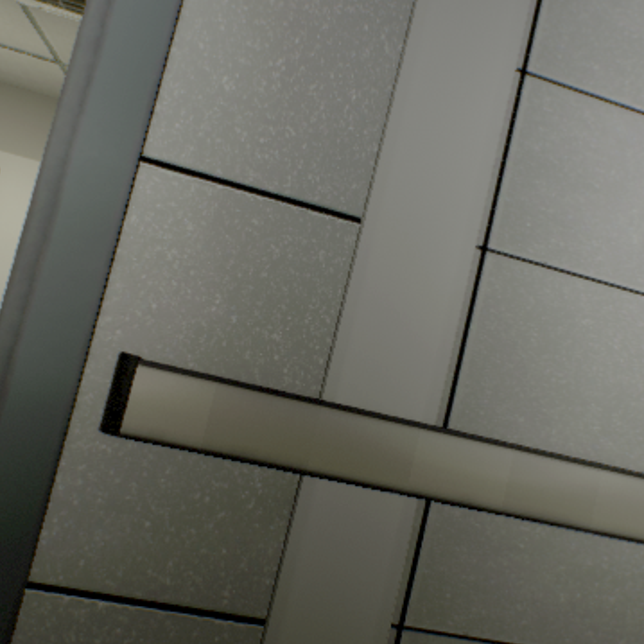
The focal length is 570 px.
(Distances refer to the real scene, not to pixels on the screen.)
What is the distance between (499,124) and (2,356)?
4.32 ft

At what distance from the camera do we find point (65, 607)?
1.31 metres

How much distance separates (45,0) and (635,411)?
4.47 meters

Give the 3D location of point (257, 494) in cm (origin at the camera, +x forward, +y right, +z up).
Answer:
(138, -15, -42)

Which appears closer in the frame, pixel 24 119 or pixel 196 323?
pixel 196 323

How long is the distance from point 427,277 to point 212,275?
0.53m

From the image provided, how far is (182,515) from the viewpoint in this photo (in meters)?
1.35

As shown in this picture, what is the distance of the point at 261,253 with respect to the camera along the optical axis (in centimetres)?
140

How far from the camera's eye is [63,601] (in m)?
1.31

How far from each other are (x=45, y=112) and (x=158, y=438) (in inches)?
236

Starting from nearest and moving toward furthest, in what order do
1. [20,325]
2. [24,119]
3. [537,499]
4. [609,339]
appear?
[20,325], [537,499], [609,339], [24,119]

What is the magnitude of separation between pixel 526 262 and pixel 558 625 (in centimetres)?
95

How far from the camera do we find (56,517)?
132 cm

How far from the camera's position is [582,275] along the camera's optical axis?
1511 millimetres

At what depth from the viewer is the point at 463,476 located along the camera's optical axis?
140 cm

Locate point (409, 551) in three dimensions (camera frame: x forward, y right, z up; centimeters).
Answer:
(142, 22, -58)

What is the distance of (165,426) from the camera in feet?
4.29

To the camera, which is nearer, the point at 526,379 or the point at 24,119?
the point at 526,379

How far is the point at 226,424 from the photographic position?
52.2 inches

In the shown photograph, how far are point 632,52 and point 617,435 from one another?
3.44 feet

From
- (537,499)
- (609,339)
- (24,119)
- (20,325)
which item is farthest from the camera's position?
(24,119)

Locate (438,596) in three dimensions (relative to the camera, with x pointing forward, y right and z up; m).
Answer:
(1.42, 0.30, -0.69)
